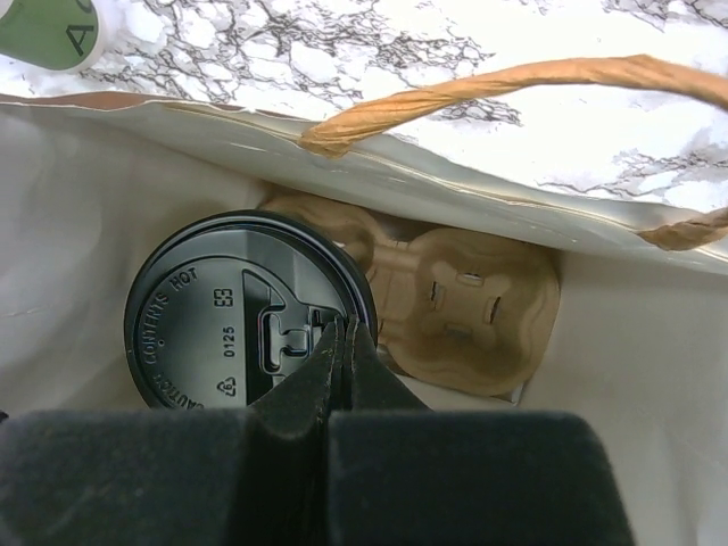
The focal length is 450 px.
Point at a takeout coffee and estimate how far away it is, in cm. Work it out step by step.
Position in the image: (222, 324)
Endpoints: (131, 369), (329, 247)
Span in pixels = √((329 − 131)² + (369 − 247)²) = 233 px
Actual span ≈ 8.1 cm
Depth = focal length × actual span ÷ span in pixels = 450 × 8.1 ÷ 233 = 15.6 cm
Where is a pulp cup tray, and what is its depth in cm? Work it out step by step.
Position in the image: (466, 307)
Endpoints: (387, 352), (415, 226)
Span in pixels = √((415 − 387)² + (352 − 226)²) = 129 px
Actual span ≈ 9.0 cm
Depth = focal length × actual span ÷ span in pixels = 450 × 9.0 ÷ 129 = 31.4 cm
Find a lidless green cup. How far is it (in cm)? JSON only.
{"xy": [46, 29], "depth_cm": 28.7}
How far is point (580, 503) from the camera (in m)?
0.030
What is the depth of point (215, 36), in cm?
34.1
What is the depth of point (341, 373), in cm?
10.1
